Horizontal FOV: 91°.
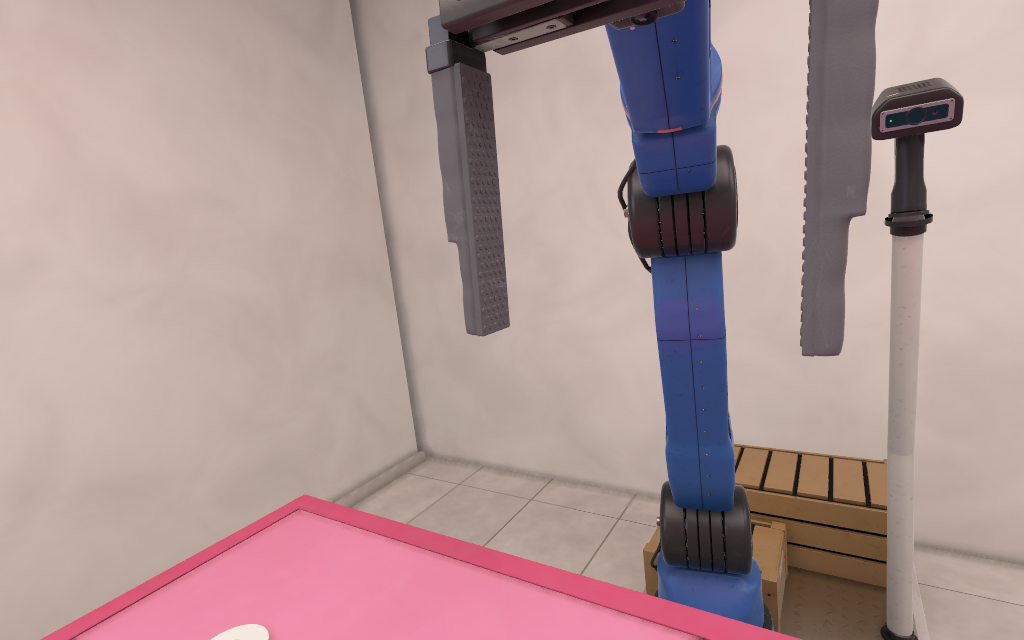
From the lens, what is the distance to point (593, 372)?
2.125m

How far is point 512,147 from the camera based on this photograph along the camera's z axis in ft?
6.966

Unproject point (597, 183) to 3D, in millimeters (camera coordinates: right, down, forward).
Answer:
(333, -531, 1956)

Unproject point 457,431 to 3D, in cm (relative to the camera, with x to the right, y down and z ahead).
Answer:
(-28.4, 58.0, 261.5)

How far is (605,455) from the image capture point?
7.126ft

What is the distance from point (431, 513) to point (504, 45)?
2190mm

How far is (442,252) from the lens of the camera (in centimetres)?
243.7

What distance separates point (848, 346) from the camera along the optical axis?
161.7 cm

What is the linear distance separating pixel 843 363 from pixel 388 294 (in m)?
1.967

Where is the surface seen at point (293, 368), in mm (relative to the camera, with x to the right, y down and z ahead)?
(-920, 204, 2116)

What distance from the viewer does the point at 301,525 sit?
0.780 m

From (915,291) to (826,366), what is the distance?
3.161 ft

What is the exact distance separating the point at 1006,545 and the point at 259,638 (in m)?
2.020

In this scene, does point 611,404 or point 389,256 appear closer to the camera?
point 611,404

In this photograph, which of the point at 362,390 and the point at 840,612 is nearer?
the point at 840,612

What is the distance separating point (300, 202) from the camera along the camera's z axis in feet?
7.059

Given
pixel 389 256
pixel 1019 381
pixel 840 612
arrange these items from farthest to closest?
pixel 389 256 > pixel 1019 381 > pixel 840 612

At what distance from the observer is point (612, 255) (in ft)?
6.497

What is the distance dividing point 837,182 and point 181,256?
2.048 meters

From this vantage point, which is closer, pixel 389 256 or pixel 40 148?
pixel 40 148

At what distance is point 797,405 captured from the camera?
173.0cm

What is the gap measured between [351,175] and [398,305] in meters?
0.690

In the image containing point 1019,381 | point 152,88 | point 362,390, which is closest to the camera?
point 1019,381
